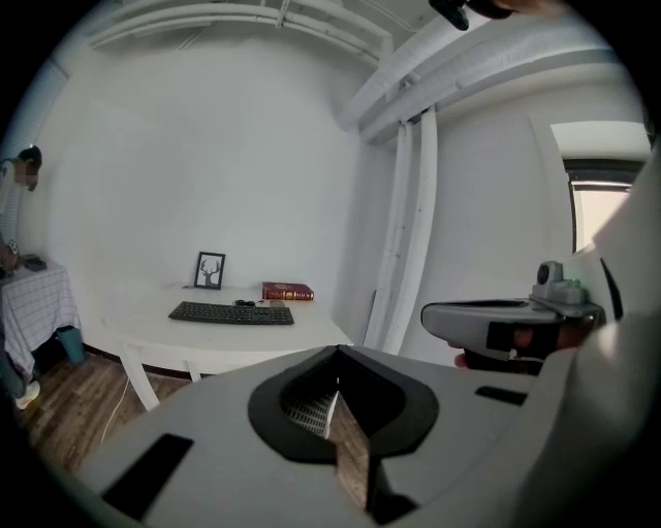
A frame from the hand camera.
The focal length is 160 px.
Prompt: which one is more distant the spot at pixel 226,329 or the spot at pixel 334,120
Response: the spot at pixel 334,120

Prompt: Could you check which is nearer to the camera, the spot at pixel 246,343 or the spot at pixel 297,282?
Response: the spot at pixel 246,343

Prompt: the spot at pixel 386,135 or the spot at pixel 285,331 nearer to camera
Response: the spot at pixel 285,331

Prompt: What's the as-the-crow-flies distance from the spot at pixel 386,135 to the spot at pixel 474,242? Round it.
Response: 96 cm

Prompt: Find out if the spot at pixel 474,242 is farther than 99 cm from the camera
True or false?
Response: false

